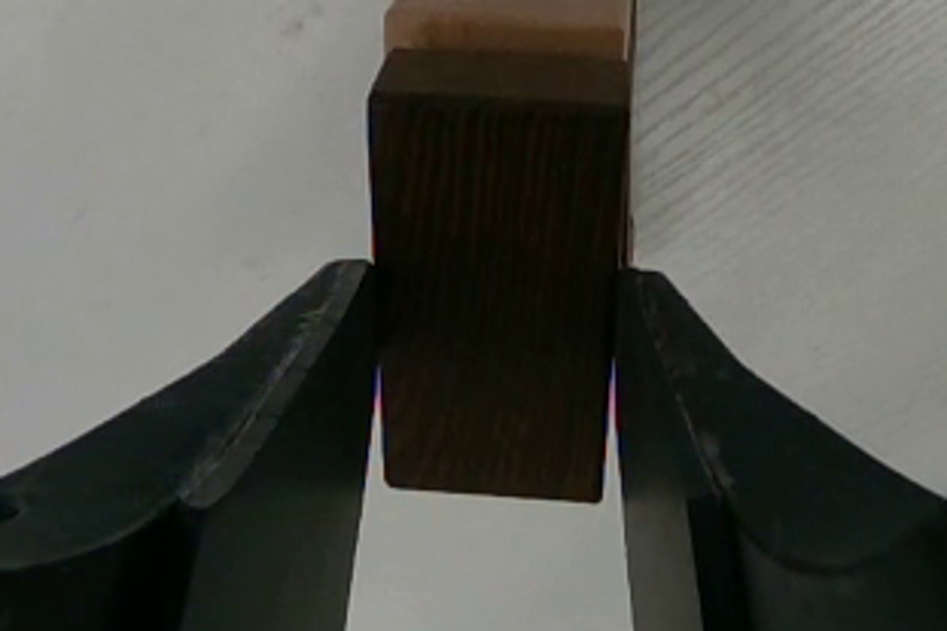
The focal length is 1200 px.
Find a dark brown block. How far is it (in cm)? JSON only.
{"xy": [497, 147], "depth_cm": 13.6}
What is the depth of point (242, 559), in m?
0.08
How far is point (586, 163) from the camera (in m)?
0.14
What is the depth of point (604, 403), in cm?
15.0
